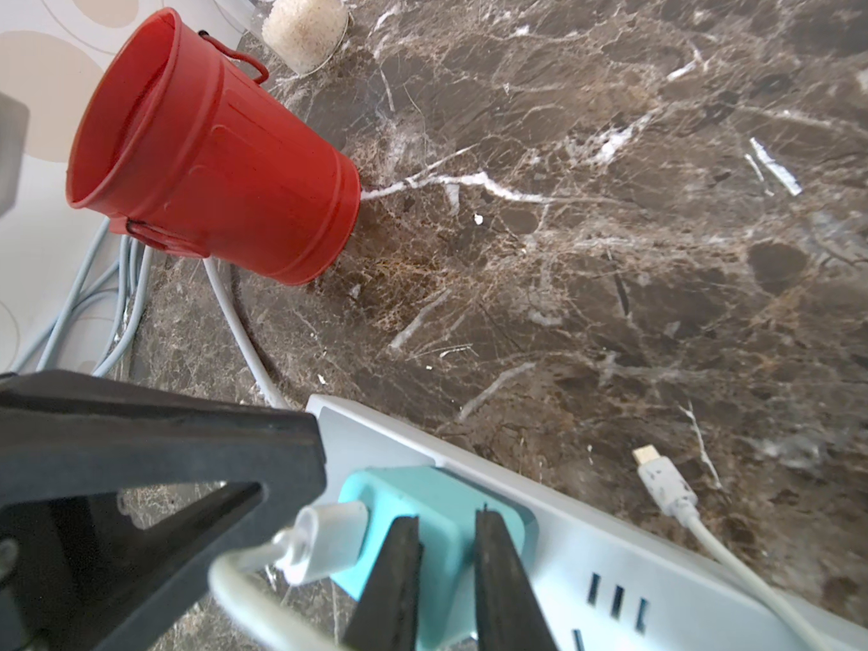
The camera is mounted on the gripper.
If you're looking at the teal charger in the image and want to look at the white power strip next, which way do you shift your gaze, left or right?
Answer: right
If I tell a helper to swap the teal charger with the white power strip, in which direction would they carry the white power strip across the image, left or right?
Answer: left
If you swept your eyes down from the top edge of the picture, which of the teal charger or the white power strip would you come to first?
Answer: the teal charger
